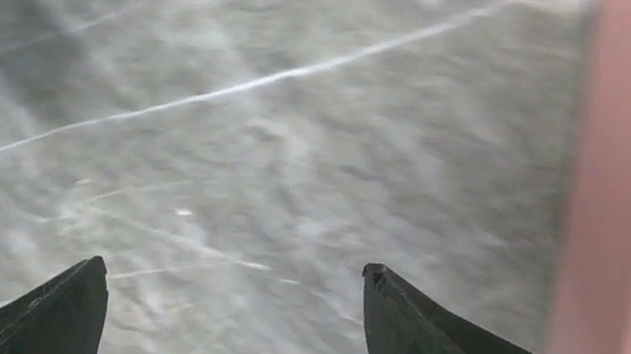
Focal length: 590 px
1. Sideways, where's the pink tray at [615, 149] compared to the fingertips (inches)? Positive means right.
5.2
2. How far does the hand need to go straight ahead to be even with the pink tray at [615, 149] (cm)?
6.3
